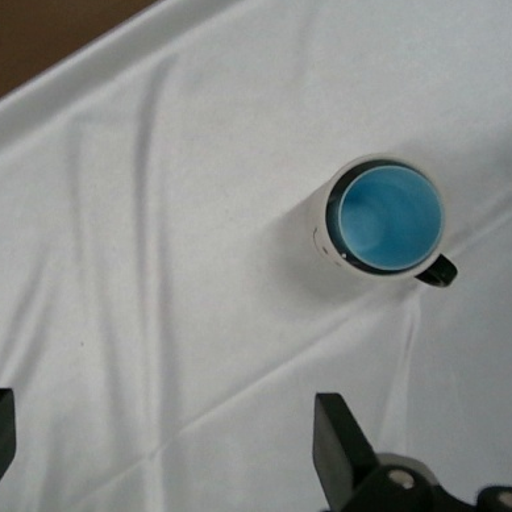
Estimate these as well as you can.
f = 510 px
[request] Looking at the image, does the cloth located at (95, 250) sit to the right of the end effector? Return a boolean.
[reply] False
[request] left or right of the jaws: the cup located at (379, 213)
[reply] Right.
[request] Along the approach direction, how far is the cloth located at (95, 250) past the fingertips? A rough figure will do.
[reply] 12 in.
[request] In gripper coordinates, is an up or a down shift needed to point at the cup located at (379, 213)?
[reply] Up.
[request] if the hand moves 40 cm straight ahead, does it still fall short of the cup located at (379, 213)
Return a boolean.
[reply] False
